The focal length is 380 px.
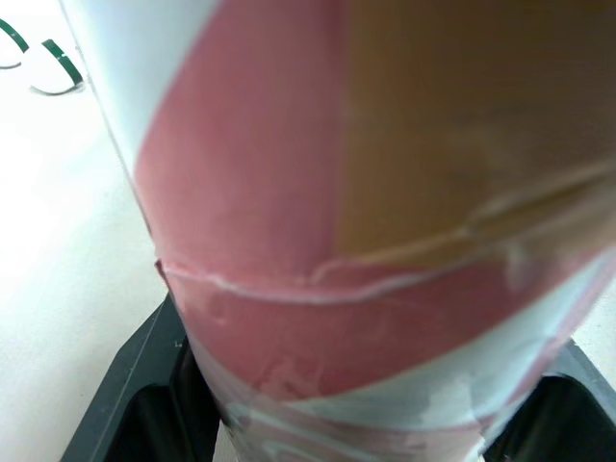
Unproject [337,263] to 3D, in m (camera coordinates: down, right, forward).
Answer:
(0.005, 0.004, 0.054)

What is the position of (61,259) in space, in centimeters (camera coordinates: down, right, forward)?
(0.9, -8.2, 12.4)

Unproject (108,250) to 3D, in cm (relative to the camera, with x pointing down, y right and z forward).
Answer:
(0.7, -6.8, 12.7)

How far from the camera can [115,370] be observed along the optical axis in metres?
0.064

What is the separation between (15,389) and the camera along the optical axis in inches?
3.82

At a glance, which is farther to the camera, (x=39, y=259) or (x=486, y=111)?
(x=39, y=259)

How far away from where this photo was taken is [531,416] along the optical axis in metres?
0.066

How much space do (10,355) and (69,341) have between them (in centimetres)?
1.5

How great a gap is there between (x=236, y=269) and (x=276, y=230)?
11 millimetres

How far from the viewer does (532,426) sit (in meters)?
0.066

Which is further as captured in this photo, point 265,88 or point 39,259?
point 39,259

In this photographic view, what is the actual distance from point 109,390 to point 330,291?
0.040 metres

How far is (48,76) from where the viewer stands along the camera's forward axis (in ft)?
0.686

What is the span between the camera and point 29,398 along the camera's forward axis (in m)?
0.096

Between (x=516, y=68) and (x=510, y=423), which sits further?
(x=510, y=423)

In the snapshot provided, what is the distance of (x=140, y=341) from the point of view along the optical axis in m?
0.068

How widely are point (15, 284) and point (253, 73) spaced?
0.115 meters

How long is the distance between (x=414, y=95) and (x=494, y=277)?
0.095ft

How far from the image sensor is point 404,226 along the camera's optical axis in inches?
2.02

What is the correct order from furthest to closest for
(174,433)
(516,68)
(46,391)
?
(46,391) → (174,433) → (516,68)

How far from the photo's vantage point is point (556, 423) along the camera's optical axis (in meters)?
0.063

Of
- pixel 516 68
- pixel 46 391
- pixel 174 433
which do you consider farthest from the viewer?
pixel 46 391

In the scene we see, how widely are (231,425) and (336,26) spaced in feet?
0.227
